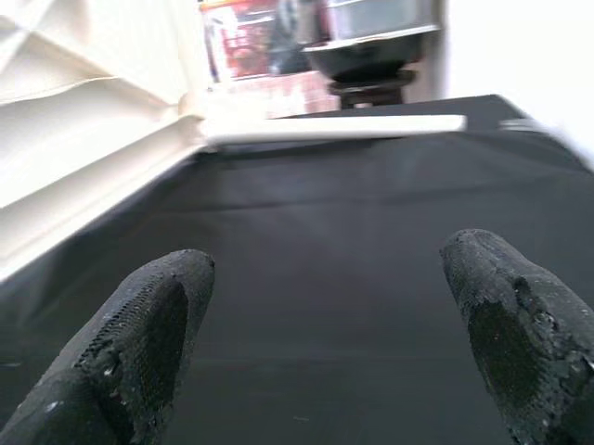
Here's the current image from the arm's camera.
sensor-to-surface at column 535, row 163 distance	39.8 centimeters
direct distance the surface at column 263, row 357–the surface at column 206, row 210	23.4 centimeters
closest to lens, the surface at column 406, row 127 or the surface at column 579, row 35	the surface at column 579, row 35
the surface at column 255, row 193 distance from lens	45.0 centimeters
